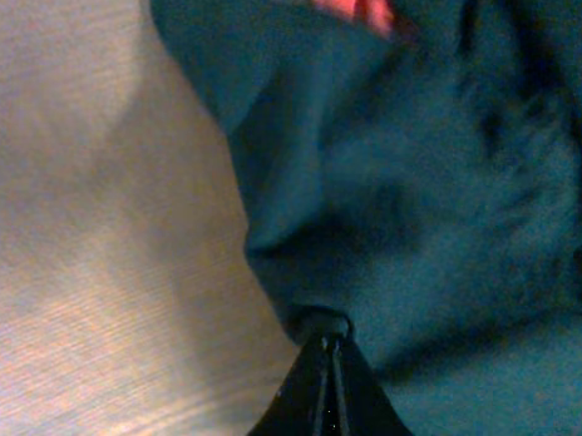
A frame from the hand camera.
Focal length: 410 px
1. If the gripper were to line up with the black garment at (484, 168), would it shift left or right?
Right.
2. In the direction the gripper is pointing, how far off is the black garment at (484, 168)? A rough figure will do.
13cm.
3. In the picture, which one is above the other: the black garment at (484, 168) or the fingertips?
The black garment at (484, 168).
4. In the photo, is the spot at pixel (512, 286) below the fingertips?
No.
